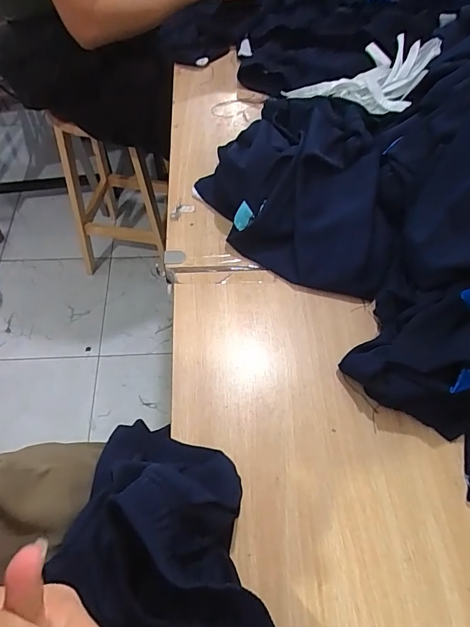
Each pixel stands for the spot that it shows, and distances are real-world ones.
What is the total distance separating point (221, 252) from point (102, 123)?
65.0 centimetres

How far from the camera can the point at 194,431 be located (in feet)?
1.46

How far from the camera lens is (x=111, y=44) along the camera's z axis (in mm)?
838

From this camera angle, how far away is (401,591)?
379mm

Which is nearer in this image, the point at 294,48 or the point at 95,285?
the point at 294,48

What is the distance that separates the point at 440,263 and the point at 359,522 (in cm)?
28.6

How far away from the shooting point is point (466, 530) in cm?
40.7

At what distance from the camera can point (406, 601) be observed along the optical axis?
37.5 cm

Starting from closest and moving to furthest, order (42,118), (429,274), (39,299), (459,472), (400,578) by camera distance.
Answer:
(400,578)
(459,472)
(429,274)
(39,299)
(42,118)

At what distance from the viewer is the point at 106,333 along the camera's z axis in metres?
1.46

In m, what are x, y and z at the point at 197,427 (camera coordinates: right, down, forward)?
(-0.040, 0.120, 0.447)

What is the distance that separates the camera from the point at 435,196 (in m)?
0.52

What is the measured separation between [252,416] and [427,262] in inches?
10.44

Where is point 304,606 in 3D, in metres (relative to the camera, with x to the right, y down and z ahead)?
(0.060, 0.256, 0.372)

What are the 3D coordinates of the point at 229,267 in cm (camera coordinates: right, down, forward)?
(-0.8, -6.1, 56.9)

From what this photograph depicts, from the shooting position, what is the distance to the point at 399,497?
16.55 inches

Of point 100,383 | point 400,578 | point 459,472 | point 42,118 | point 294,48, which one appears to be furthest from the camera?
point 42,118

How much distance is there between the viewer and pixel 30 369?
1416 mm

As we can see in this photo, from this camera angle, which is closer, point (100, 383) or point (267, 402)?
point (267, 402)

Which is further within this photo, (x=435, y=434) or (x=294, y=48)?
(x=294, y=48)

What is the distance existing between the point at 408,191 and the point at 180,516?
1.532ft

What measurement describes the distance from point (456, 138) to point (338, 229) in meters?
0.18

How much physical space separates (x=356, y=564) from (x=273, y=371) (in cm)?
20.3
